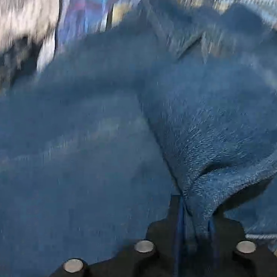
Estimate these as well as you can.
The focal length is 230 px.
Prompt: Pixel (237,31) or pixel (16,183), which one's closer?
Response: Pixel (16,183).

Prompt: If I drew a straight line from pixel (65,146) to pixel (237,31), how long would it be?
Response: I get 230 millimeters.

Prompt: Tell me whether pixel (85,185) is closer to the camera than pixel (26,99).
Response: yes

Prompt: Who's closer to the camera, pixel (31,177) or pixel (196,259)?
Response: That would be pixel (196,259).

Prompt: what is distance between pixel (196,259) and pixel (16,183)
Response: Approximately 151 millimeters.

